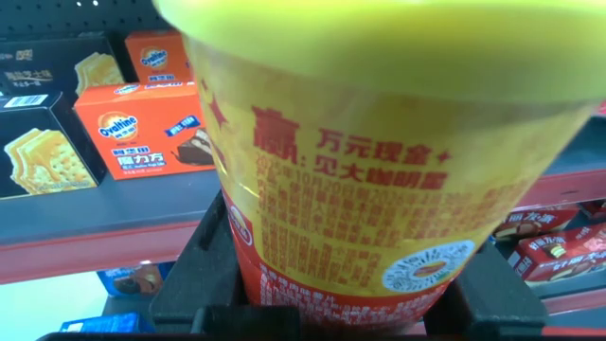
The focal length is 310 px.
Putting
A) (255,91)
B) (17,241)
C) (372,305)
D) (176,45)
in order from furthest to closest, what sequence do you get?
(176,45), (17,241), (372,305), (255,91)

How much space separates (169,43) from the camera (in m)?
0.434

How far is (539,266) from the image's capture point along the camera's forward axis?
0.636 meters

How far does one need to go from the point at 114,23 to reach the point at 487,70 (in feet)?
1.763

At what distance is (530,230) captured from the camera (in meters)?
0.732

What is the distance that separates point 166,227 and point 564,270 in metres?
0.823

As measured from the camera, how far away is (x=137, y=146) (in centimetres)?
32.8

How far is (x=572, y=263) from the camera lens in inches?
26.11

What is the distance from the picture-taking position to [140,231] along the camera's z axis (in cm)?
31.1

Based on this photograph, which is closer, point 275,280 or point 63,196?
point 275,280

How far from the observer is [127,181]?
35.3 centimetres

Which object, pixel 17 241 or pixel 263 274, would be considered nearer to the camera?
pixel 263 274

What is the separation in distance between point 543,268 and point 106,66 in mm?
886

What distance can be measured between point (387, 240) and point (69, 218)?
0.365 meters

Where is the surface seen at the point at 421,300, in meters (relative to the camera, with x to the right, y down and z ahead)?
(0.028, 0.028, 0.071)

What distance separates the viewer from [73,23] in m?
0.429

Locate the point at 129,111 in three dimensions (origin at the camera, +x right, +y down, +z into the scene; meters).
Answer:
(-0.168, -0.064, 0.303)

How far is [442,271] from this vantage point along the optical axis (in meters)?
0.063

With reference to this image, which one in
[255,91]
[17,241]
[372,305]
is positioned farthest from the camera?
[17,241]

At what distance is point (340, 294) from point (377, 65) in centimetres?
4.7

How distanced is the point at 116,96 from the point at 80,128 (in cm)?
5.9

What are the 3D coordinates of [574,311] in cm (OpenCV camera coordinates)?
(64.7, 31.9, 72.6)

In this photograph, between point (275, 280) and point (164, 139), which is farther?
point (164, 139)
